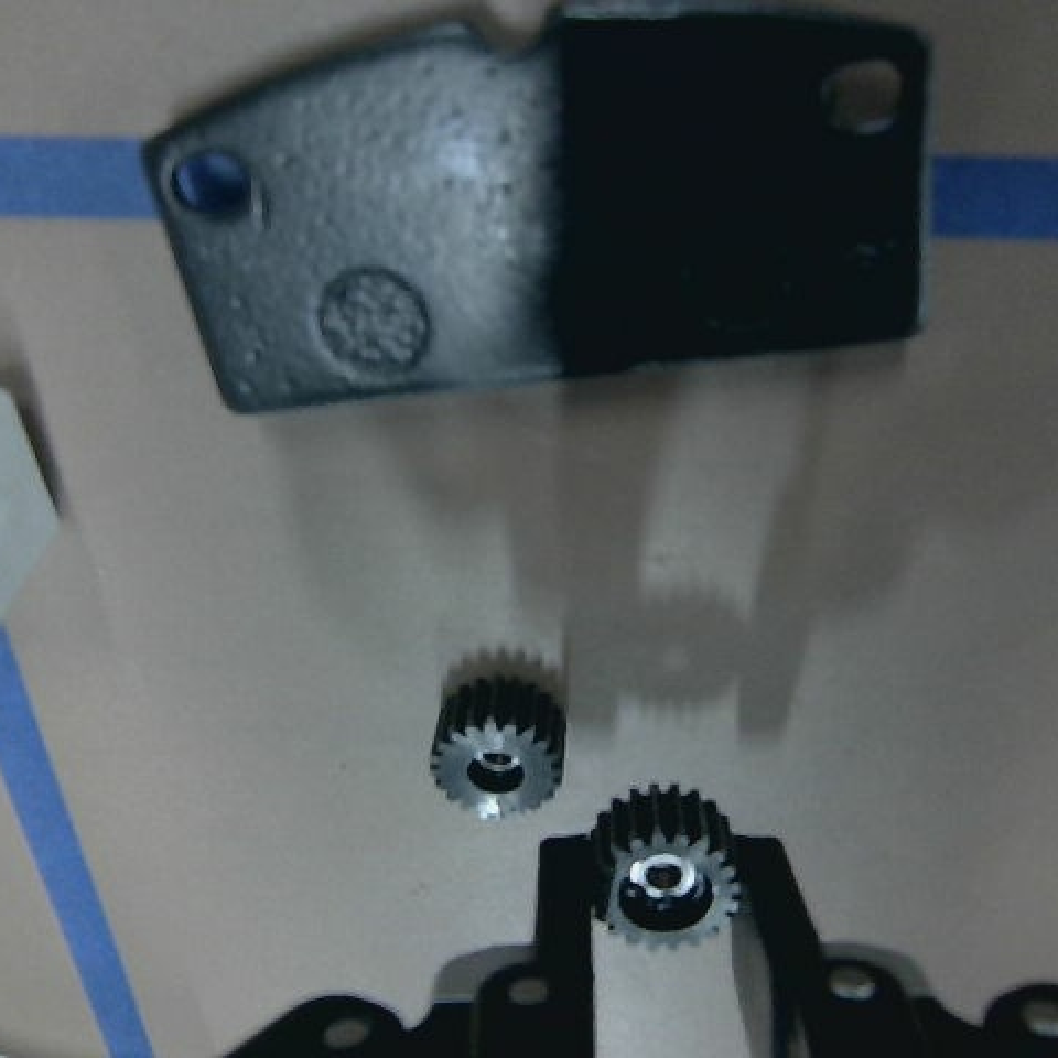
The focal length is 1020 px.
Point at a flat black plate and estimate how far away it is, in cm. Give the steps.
Pixel: (552, 197)
Endpoints: (167, 235), (925, 150)
Size in pixels = √((925 - 167)² + (235 - 150)²) = 763 px
Actual size ≈ 8.9 cm
Depth = focal length × actual size / size in pixels = 1020 × 8.9 / 763 = 11.9 cm
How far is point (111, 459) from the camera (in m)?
0.149
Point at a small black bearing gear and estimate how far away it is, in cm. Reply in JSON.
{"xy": [668, 887], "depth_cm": 14.7}
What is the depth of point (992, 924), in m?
0.197
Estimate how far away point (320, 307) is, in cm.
12.6
